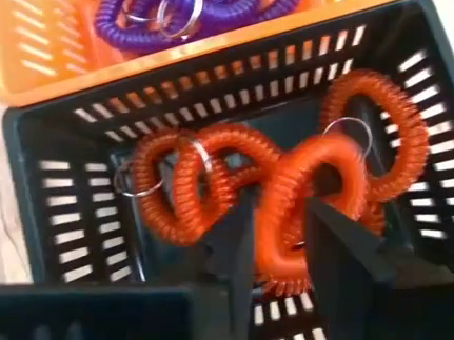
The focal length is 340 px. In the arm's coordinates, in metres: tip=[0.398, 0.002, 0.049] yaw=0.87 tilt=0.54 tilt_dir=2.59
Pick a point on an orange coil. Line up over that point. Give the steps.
Orange coil: at (278, 237)
Spot straight below the gripper: (280, 210)
Error right in the picture ≈ 0.000 m
Error up in the picture ≈ -0.011 m
Picture right, in the arm's axes = (cos(yaw), sin(yaw)) = (cos(0.87), sin(0.87)) = (0.645, 0.764)
Picture up, in the arm's axes = (-sin(yaw), cos(yaw)) = (-0.764, 0.645)
Move = error right × picture right + error up × picture up = 0.000 × (0.645, 0.764) + (-0.011) × (-0.764, 0.645) = (0.008, -0.007) m
Target = tip + move = (0.398, 0.002) + (0.008, -0.007) = (0.406, -0.005) m
Distance to move = √(0.008² + (-0.007)²) = 0.011 m
Lined up before the move (within 0.02 m)? 0.011 < 0.02, so yes
